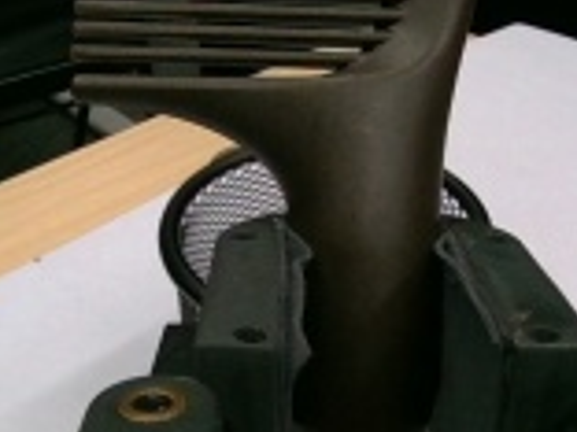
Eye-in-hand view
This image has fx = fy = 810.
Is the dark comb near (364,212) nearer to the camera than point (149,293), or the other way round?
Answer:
It looks like the dark comb near (364,212) is nearer.
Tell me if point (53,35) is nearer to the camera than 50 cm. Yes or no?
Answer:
no
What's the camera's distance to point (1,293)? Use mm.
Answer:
About 342 mm.
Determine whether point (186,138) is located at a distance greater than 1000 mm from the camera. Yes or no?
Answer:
no
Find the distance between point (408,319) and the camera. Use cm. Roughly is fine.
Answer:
It's about 10 cm away.
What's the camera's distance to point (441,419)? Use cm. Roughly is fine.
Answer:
Somewhere near 10 cm.
